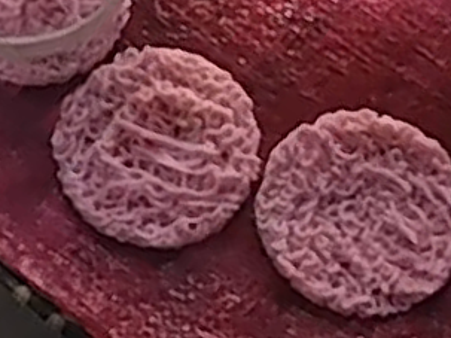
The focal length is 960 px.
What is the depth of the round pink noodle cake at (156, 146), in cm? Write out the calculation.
Edges: (51, 146), (260, 146)
Real span: about 8.3 cm
Span in the image = 260 - 51 = 209 px
Distance = focal length * real span / span in the image = 960 * 8.3 / 209 = 38.1 cm
